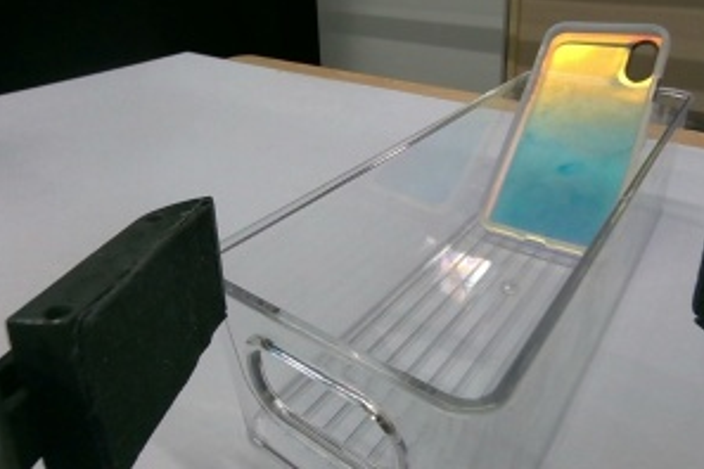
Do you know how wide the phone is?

7.3 centimeters.

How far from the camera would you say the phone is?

29.5 centimeters.

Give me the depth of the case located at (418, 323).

22.6 centimeters.

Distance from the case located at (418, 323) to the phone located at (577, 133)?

14.6 centimeters.

